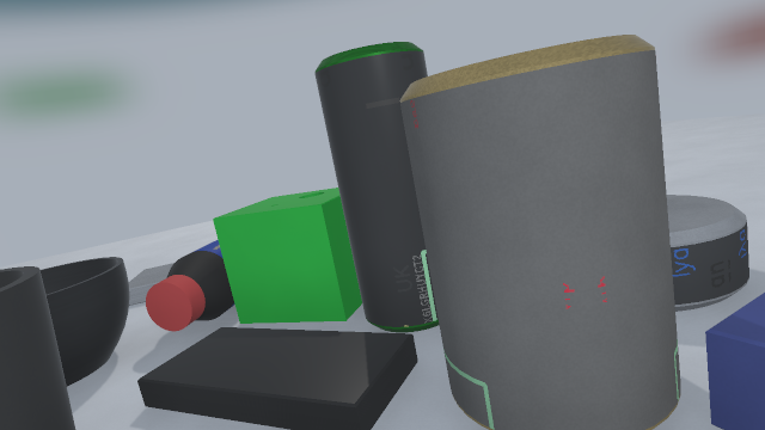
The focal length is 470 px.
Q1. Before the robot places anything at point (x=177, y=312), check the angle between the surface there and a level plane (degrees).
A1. Approx. 90 degrees

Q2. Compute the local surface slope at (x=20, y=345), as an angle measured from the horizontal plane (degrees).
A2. Approx. 85 degrees

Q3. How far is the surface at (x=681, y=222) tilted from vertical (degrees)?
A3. Approx. 90 degrees

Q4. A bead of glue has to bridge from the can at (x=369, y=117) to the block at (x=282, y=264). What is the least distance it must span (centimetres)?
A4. Approx. 1.1 cm

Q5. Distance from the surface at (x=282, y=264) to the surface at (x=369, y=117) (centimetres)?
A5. Approx. 10.3 cm

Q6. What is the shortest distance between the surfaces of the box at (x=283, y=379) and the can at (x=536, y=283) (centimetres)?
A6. Approx. 1.9 cm

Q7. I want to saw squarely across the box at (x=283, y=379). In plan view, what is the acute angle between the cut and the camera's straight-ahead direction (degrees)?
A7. Approx. 26 degrees

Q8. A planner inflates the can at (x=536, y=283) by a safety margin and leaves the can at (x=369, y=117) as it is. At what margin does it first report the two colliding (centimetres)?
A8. Approx. 3.2 cm

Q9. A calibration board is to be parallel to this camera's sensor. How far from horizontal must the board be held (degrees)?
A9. Approx. 80 degrees

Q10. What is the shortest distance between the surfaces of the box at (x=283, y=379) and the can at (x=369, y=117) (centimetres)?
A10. Approx. 2.2 cm

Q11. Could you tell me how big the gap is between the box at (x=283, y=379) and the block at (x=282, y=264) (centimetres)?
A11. Approx. 3.2 cm

